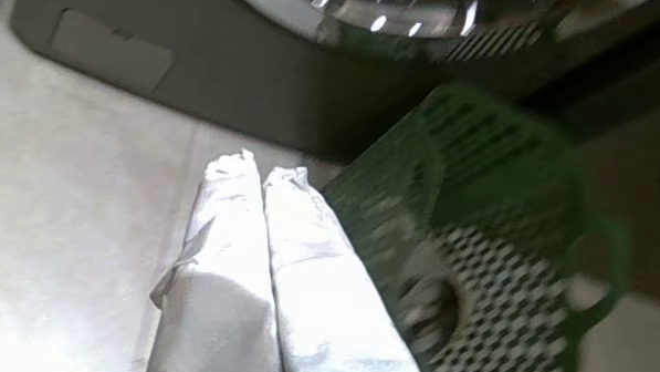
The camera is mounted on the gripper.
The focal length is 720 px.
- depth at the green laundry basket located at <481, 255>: 115.6 cm
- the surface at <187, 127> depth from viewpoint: 112.3 cm
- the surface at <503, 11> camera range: 87.2 cm
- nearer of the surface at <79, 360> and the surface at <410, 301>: the surface at <79, 360>
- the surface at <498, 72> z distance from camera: 97.6 cm
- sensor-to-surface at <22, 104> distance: 99.2 cm
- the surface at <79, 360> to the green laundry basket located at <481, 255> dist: 62.5 cm
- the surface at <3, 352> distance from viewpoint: 87.4 cm
